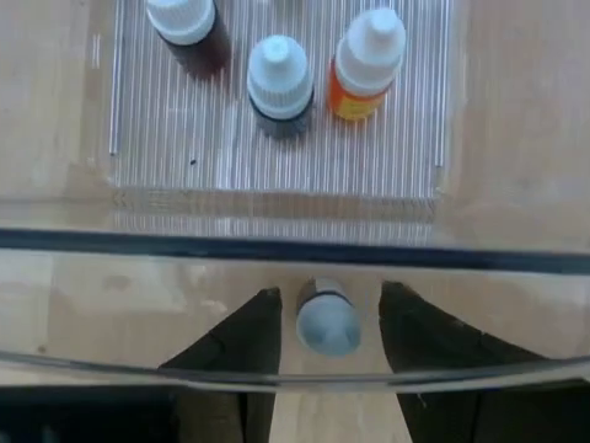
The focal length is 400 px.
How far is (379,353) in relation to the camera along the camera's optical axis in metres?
0.14

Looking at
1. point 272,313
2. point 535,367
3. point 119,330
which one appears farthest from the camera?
point 119,330

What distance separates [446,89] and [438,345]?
101 mm

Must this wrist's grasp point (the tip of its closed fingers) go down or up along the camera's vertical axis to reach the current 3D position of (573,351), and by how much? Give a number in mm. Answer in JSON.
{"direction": "down", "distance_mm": 25}

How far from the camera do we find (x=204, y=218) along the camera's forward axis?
0.14 m

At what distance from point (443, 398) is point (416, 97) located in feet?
0.34

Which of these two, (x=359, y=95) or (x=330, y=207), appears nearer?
(x=359, y=95)

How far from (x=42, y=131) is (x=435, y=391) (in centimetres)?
15.1

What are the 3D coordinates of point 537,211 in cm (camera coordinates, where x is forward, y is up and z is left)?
(14.0, 0.4, -8.5)

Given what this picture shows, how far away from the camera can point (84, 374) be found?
0.14 metres

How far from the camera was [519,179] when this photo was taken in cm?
14.0

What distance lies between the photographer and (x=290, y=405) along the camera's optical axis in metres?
0.14

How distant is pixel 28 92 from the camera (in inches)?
5.60

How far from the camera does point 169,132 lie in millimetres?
141

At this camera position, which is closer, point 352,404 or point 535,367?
point 535,367

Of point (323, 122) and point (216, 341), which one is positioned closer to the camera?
point (216, 341)

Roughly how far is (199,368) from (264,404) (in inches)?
0.93

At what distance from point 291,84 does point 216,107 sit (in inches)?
2.15

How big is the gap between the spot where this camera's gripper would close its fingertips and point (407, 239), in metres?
0.05

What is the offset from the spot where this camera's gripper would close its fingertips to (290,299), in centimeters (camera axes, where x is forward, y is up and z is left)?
(2.9, -0.7, 1.0)

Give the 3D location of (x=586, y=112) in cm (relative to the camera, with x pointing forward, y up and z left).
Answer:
(14.0, 3.8, -10.3)

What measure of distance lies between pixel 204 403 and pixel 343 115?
0.11 meters

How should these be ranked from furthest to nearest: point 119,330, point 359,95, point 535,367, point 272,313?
point 119,330, point 359,95, point 272,313, point 535,367

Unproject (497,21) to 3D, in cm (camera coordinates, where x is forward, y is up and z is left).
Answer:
(14.1, 7.1, -7.1)

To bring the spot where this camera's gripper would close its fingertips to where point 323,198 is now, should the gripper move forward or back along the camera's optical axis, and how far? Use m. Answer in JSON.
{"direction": "forward", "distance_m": 0.031}

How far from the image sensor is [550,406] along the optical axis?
46mm

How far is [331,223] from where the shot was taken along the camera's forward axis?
14.0 cm
